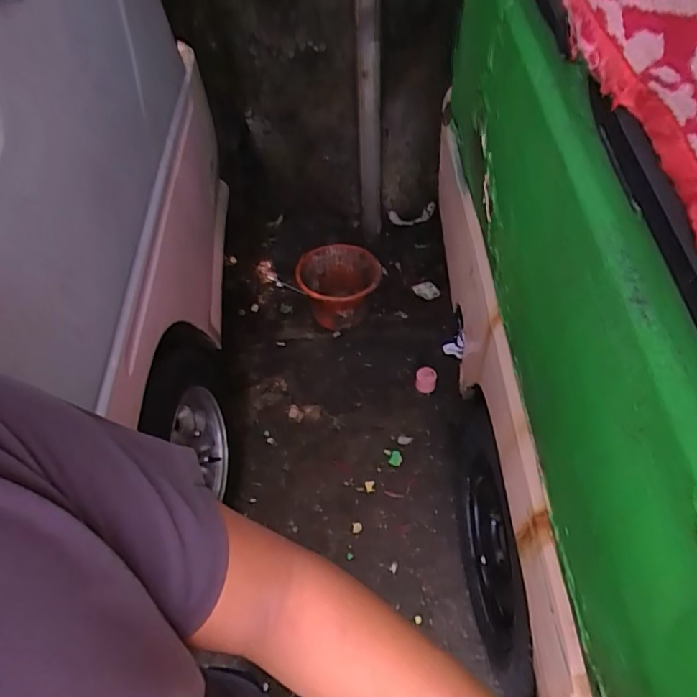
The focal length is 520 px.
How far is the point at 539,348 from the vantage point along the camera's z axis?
24.89 inches

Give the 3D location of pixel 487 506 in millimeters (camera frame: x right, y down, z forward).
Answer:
(298, 339, 1112)

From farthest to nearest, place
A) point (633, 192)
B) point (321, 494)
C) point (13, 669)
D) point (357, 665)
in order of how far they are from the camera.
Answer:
1. point (321, 494)
2. point (633, 192)
3. point (357, 665)
4. point (13, 669)

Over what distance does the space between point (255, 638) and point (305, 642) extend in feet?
0.108

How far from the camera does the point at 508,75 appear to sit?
650 millimetres

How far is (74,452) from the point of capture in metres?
0.241

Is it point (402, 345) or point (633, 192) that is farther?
point (402, 345)

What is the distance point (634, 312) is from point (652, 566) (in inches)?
8.05

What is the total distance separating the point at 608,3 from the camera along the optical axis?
1.342ft

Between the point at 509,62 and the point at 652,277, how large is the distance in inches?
15.29

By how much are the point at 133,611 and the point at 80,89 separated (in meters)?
0.862

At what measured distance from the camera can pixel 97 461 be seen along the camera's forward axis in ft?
0.823

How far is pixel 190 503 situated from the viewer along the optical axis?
0.307 metres

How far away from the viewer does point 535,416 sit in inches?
26.09

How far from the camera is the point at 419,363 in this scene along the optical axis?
1.637m

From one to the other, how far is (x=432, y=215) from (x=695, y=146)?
58.93 inches

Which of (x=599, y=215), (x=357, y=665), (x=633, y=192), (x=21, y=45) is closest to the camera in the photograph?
(x=357, y=665)

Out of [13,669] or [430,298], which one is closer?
[13,669]

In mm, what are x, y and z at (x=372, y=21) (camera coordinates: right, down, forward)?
(55, -744, 1180)

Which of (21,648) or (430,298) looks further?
(430,298)

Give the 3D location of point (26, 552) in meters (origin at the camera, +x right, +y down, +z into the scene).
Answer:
(-0.120, 0.076, 0.193)

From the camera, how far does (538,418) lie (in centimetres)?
65.6

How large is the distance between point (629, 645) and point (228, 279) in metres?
1.621
